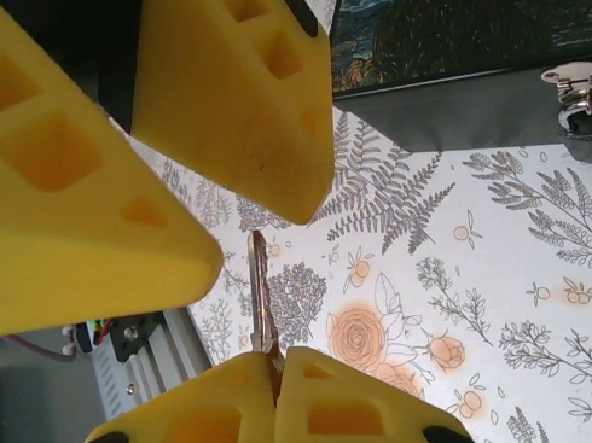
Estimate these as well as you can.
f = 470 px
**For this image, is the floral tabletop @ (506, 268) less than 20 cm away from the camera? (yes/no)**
no

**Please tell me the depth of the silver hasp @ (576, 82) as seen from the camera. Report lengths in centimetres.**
18.1 cm

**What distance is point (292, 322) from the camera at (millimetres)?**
336 mm

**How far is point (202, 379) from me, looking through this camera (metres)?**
0.079 m

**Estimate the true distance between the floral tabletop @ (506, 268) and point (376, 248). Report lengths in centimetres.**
8.0 cm

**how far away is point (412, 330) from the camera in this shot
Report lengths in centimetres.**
27.7 cm

